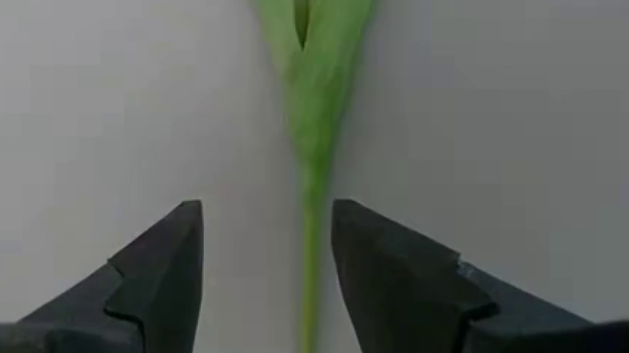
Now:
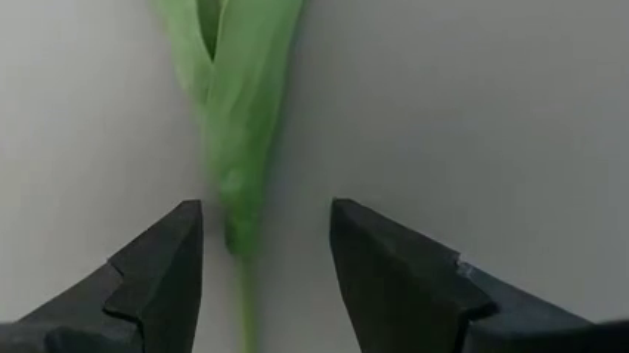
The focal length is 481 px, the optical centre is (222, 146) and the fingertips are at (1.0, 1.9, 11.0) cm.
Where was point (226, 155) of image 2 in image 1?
[305, 120]
